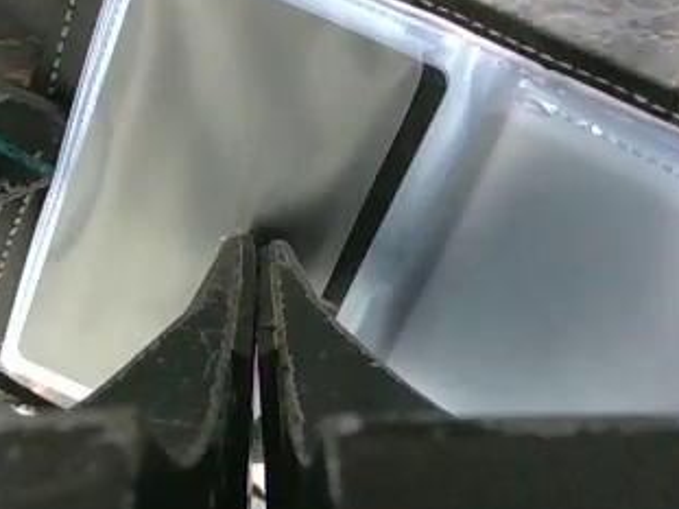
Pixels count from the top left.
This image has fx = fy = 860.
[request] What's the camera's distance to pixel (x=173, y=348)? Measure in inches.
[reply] About 3.9 in.
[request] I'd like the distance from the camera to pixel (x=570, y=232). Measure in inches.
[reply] About 5.5 in.
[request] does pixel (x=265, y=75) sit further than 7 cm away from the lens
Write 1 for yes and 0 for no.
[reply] 1
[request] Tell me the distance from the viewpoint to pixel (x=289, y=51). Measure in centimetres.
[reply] About 14.1 cm.
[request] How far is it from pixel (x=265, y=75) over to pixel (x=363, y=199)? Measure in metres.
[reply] About 0.027 m.
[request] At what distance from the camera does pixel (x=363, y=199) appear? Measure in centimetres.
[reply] About 14.6 cm.
